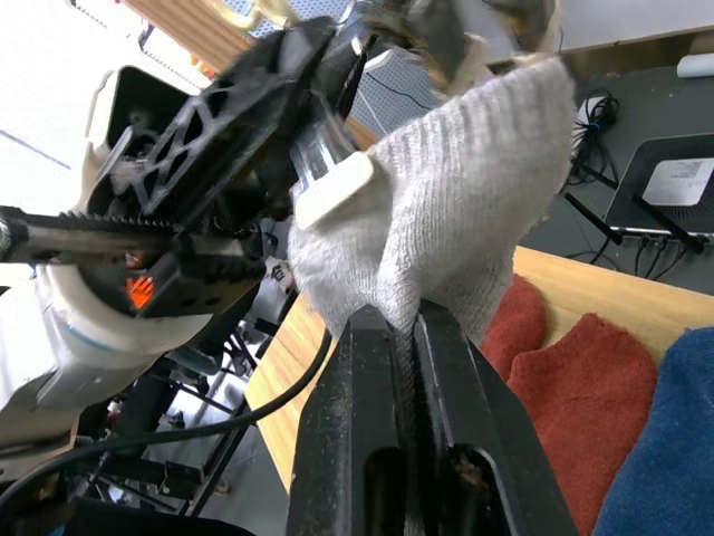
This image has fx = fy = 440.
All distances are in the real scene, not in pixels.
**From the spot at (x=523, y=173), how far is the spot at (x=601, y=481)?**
Roughly 23.1 cm.

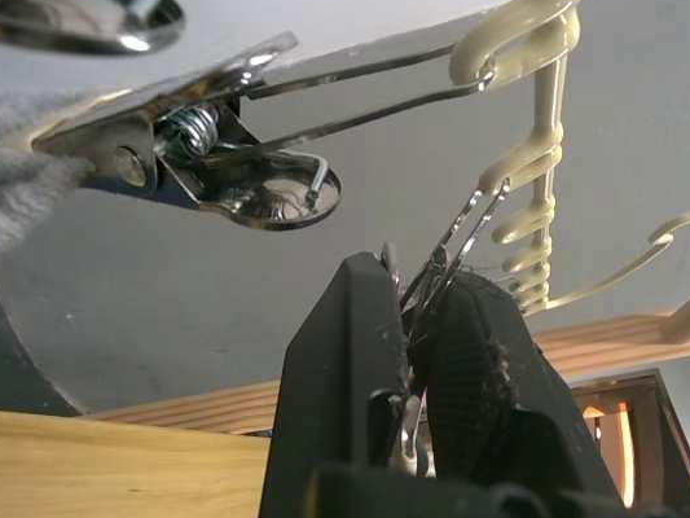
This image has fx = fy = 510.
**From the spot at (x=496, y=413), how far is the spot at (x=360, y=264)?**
Roughly 3.2 cm.

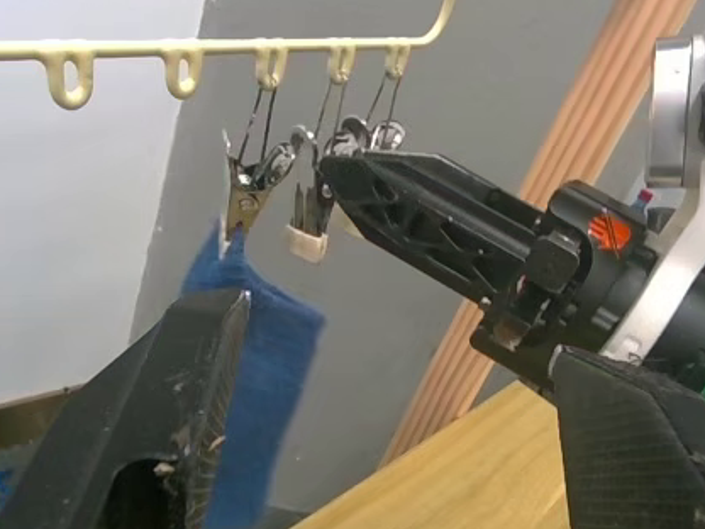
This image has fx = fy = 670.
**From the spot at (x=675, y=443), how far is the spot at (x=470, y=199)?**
Roughly 13.7 cm.

